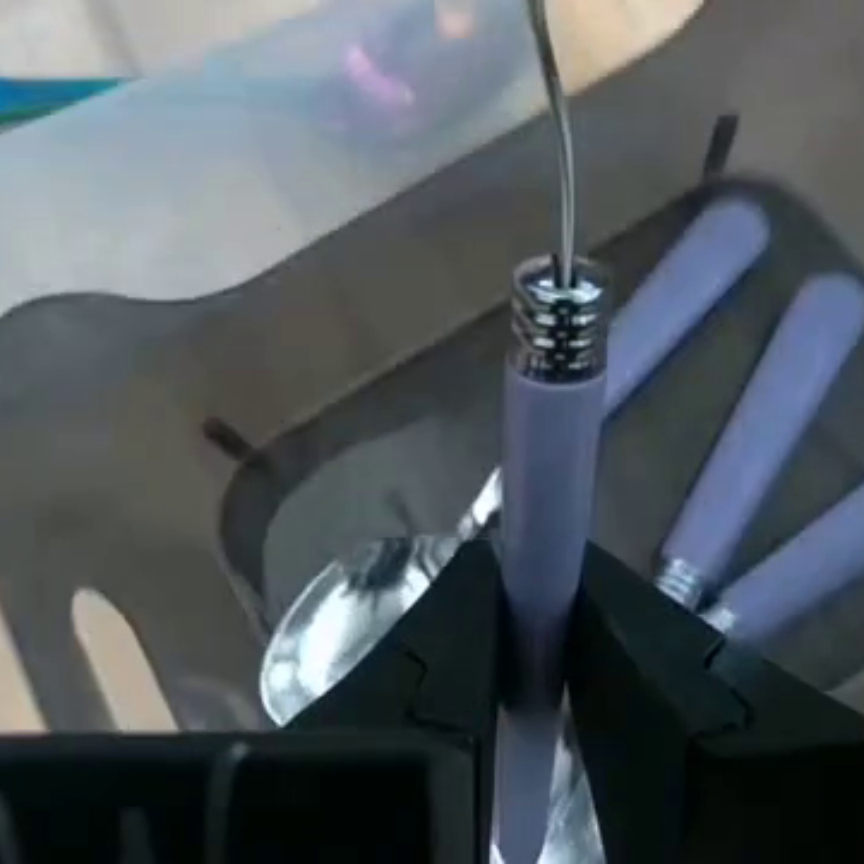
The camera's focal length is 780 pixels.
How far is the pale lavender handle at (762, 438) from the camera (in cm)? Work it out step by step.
Actual span ≈ 1.5 cm
Edges: (729, 419), (787, 453)
Span in the image = sqrt((787 - 729)^2 + (453 - 419)^2) = 67 px
Depth = focal length * actual span / span in the image = 780 * 1.5 / 67 = 17.5 cm
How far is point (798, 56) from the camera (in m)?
0.22
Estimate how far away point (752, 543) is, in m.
0.18
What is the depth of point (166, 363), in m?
0.21
